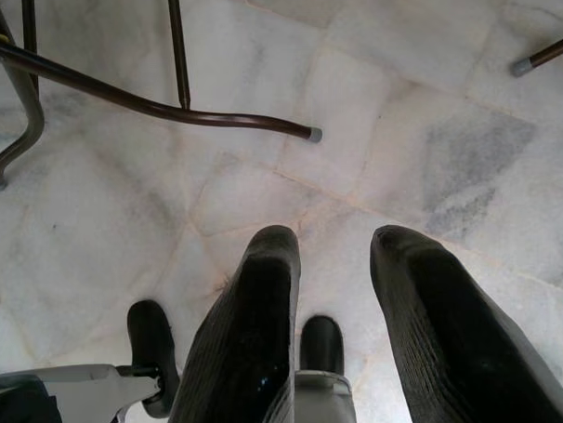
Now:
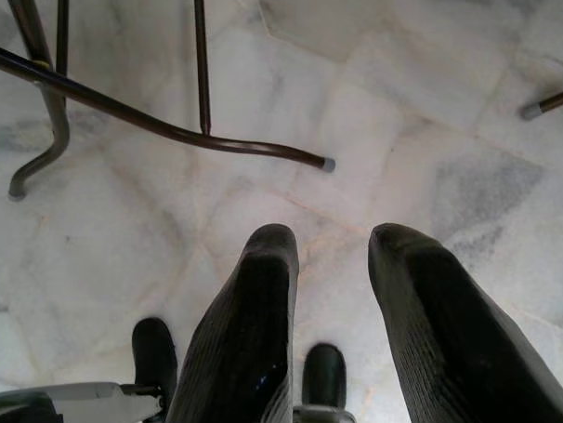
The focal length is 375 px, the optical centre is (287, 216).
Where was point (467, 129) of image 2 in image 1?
[456, 90]
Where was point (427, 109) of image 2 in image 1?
[415, 71]
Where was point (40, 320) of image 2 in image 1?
[33, 309]
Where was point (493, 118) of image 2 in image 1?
[483, 77]
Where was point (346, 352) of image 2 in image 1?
[342, 323]
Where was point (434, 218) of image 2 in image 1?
[425, 184]
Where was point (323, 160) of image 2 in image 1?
[310, 130]
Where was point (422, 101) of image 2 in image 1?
[409, 64]
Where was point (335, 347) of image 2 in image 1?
[331, 318]
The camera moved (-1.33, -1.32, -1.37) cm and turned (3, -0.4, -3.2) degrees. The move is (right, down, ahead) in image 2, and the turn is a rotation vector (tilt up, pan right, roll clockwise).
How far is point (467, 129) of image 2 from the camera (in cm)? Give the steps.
In image 1: (456, 90)
Lens distortion: small
With the camera's turn undone = (456, 90) rotated by (-3, 0.4, 3.2) degrees = (463, 121)
Shift in y = 121 − 129 = -8 px, too small to triangulate
Estimated depth ≈ 70.8 cm
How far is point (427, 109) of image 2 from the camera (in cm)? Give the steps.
In image 1: (415, 71)
Lens distortion: small
With the camera's turn undone = (415, 71) rotated by (-3, 0.4, 3.2) degrees = (423, 100)
Shift in y = 100 − 109 = -9 px, too small to triangulate
Estimated depth ≈ 72.7 cm
